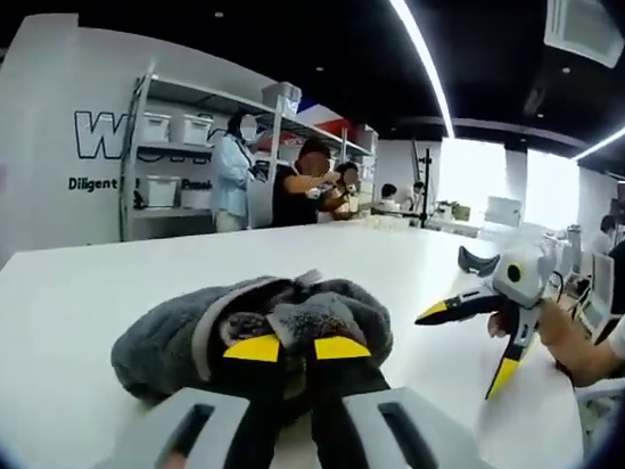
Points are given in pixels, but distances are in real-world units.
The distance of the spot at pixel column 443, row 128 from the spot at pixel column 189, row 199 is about 5.87 metres.
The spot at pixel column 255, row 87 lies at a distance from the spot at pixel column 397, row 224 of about 2.76 metres.
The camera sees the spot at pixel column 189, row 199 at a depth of 2.02 metres.
